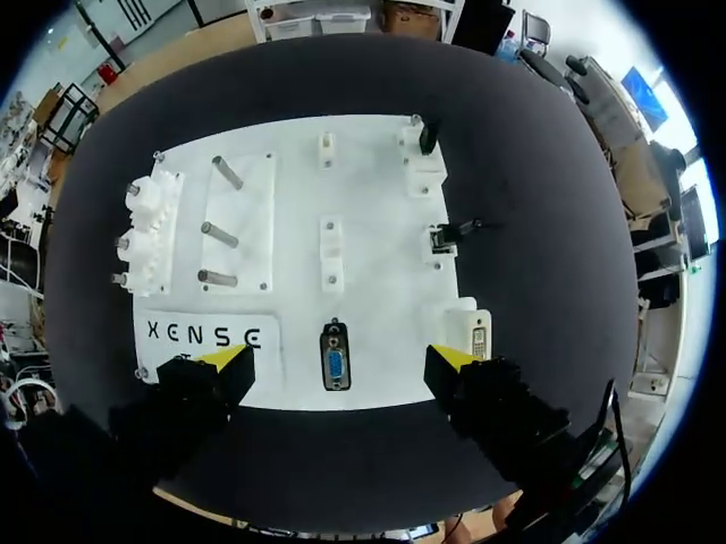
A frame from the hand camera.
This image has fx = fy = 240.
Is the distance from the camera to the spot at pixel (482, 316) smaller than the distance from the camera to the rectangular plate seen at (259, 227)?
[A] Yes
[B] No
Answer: [A] Yes
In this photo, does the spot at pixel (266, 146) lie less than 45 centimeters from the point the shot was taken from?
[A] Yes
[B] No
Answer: [A] Yes
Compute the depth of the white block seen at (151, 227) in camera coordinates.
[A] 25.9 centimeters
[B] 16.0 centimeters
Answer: [B] 16.0 centimeters
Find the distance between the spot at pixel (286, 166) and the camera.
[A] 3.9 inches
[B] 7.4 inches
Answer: [B] 7.4 inches
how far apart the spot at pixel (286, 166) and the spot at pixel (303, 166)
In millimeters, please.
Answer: 15 millimeters
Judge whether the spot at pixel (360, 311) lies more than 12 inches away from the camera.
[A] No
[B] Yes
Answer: [A] No
